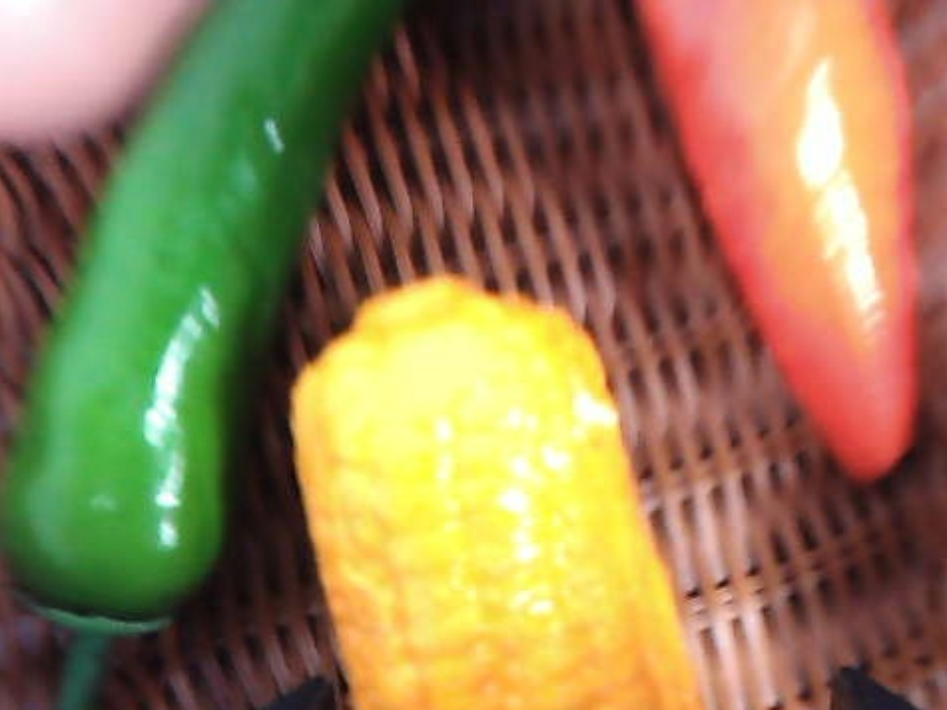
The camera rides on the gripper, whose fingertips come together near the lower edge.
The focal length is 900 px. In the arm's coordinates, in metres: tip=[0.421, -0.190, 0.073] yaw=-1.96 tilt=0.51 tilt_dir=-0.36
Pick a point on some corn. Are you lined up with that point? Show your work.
Corn: at (523, 659)
Where the gripper would land: (594, 697)
Gap right in the image ≈ -0.009 m
Gap up in the image ≈ 0.006 m
Image right, in the arm's axes = (cos(yaw), sin(yaw)) = (cos(-1.96), sin(-1.96)) = (-0.379, -0.925)
Image up, in the arm's axes = (-sin(yaw), cos(yaw)) = (0.925, -0.379)
Move = gap right * image right + gap up * image up = -0.009 * (-0.379, -0.925) + 0.006 * (0.925, -0.379) = (0.009, 0.006) m
New position = tip + move = (0.421, -0.190) + (0.009, 0.006) = (0.430, -0.184) m
Distance to move = sqrt(0.009^2 + 0.006^2) = 0.011 m
Lined up (within 0.02 m)? 0.011 < 0.02, so yes
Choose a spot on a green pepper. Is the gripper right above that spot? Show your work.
Green pepper: at (174, 359)
Where the gripper would land: (594, 697)
Gap right in the image ≈ -0.060 m
Gap up in the image ≈ 0.048 m
Image right, in the arm's axes = (cos(yaw), sin(yaw)) = (cos(-1.96), sin(-1.96)) = (-0.379, -0.925)
Image up, in the arm's axes = (-sin(yaw), cos(yaw)) = (0.925, -0.379)
Move = gap right * image right + gap up * image up = -0.060 * (-0.379, -0.925) + 0.048 * (0.925, -0.379) = (0.067, 0.037) m
New position = tip + move = (0.421, -0.190) + (0.067, 0.037) = (0.488, -0.153) m
Distance to move = sqrt(0.067^2 + 0.037^2) = 0.077 m
Lined up (within 0.02 m)? 0.077 >= 0.02, so no
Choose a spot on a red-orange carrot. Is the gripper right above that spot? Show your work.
Red-orange carrot: at (802, 200)
Where the gripper would land: (594, 697)
Gap right in the image ≈ 0.031 m
Gap up in the image ≈ 0.072 m
Image right, in the arm's axes = (cos(yaw), sin(yaw)) = (cos(-1.96), sin(-1.96)) = (-0.379, -0.925)
Image up, in the arm's axes = (-sin(yaw), cos(yaw)) = (0.925, -0.379)
Move = gap right * image right + gap up * image up = 0.031 * (-0.379, -0.925) + 0.072 * (0.925, -0.379) = (0.055, -0.056) m
New position = tip + move = (0.421, -0.190) + (0.055, -0.056) = (0.476, -0.246) m
Distance to move = sqrt(0.055^2 + (-0.056)^2) = 0.078 m
Lined up (within 0.02 m)? 0.078 >= 0.02, so no
